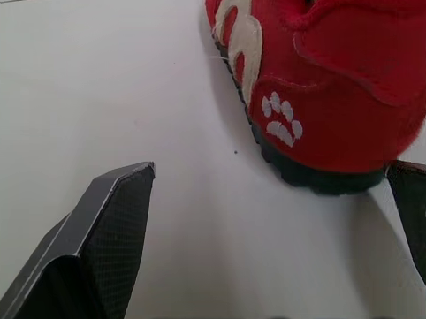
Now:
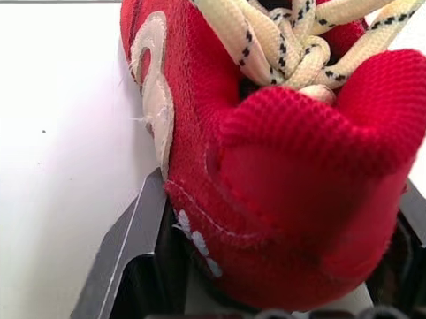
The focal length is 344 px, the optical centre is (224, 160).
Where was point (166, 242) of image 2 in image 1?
on the gripper
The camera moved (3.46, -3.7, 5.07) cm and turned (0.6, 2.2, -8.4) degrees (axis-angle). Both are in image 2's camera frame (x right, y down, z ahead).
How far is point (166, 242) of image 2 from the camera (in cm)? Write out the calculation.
Same point in image 1: it moves with the camera, so can't triangulate
Estimated depth ≈ 6.8 cm
